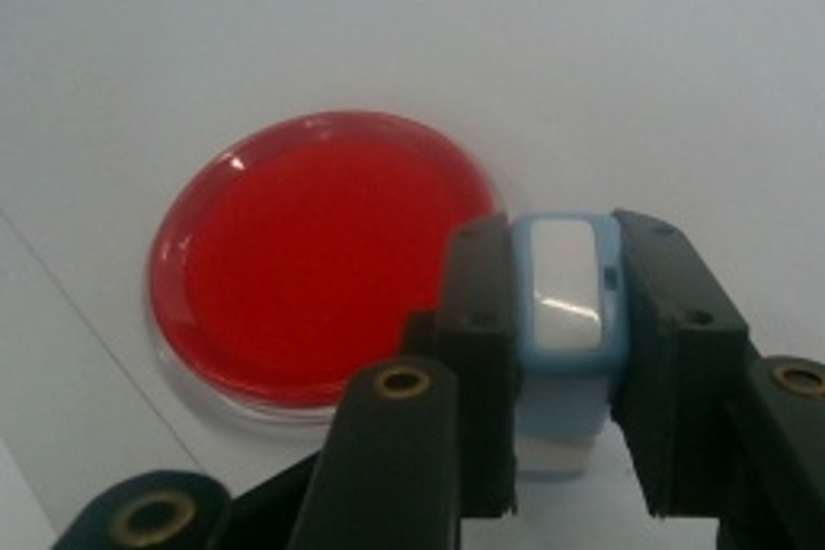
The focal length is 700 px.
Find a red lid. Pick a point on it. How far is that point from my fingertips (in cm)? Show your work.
Where the fingertips would meet: at (552, 273), depth ≈ 11.2 cm
Red lid: at (308, 225), depth ≈ 15.7 cm
Ahead = object depth - fingertip depth = 15.7 - 11.2 = 4.5 cm
Right of the fingertips ≈ -5.1 cm
Down from the fingertips ≈ -0.8 cm
Straight-line distance = sqrt(ahead^2 + right^2 + down^2) = sqrt(4.5^2 + (-5.1)^2 + (-0.8)^2) = 6.8 cm
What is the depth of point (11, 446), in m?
0.14
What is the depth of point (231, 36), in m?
0.22
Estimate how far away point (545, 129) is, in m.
0.19
